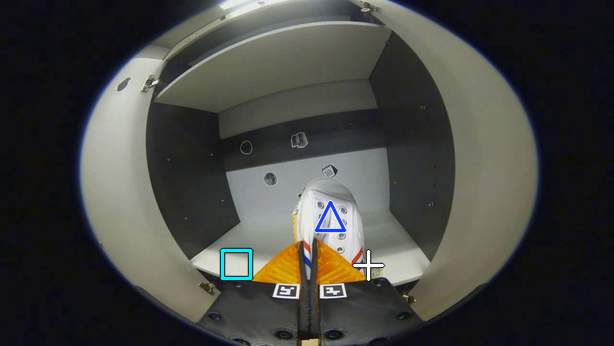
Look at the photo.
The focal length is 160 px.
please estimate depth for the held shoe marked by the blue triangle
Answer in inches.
6.1 inches
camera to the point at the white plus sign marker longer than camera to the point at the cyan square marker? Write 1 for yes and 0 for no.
0
